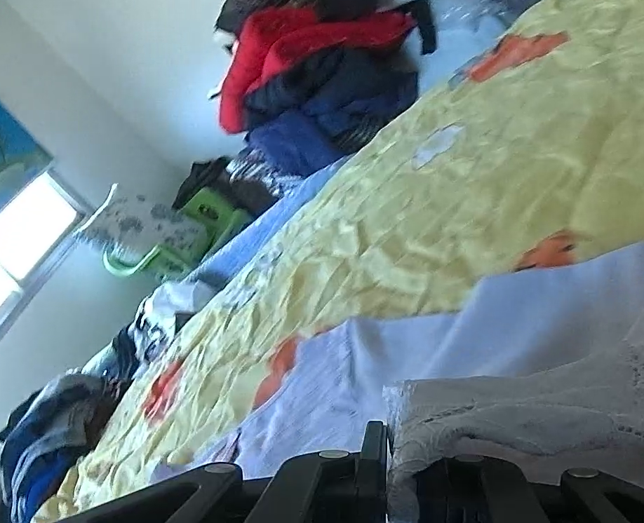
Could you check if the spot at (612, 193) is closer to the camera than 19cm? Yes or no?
No.
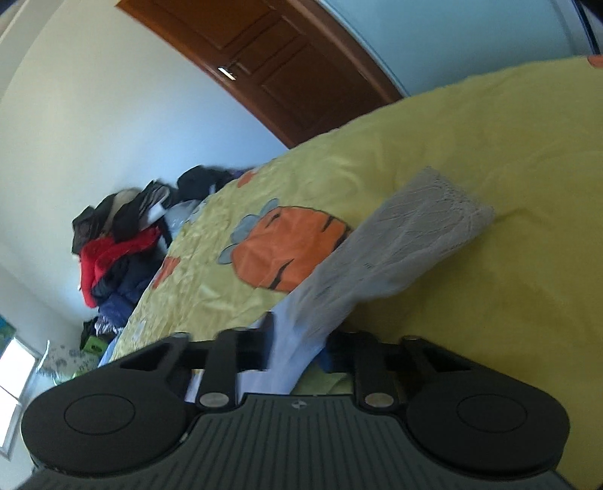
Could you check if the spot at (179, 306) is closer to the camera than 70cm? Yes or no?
Yes.
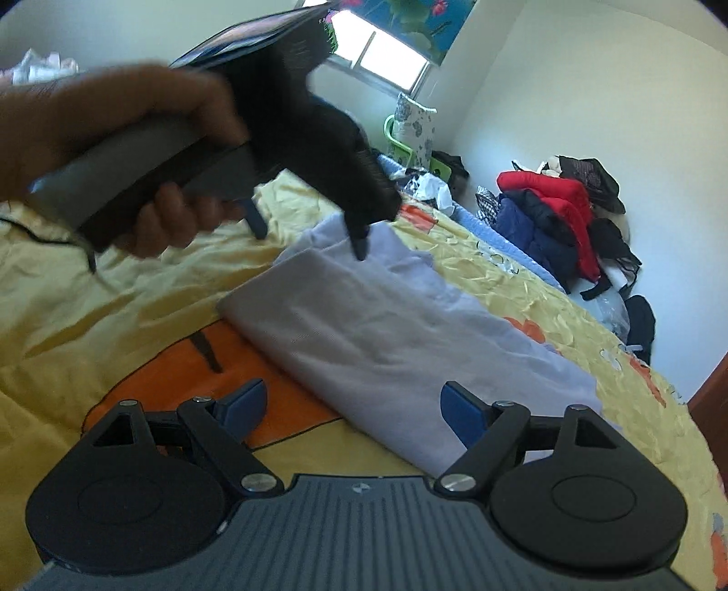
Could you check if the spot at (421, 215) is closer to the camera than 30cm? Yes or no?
No.
